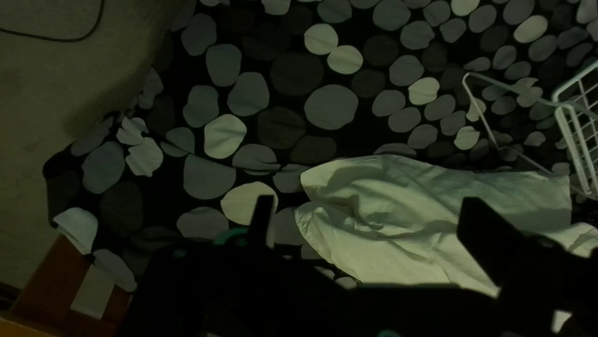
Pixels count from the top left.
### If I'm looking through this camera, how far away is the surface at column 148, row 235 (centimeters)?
53.4 cm.

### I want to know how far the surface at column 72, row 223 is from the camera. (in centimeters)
50.5 cm.

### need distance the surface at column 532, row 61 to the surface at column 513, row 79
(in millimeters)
38 mm.

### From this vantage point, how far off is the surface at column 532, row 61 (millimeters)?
572 mm.

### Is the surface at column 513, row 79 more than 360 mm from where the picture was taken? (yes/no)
Yes.

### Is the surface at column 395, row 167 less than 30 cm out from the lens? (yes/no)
No.

